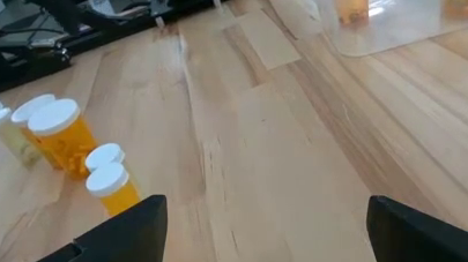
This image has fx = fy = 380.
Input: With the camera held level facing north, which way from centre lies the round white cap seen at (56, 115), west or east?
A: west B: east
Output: A
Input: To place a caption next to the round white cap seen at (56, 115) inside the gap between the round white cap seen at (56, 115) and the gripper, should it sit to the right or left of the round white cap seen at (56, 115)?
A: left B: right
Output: B
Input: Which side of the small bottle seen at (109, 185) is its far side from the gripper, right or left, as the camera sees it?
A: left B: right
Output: A
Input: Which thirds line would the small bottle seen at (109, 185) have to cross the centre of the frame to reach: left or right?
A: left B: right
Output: B
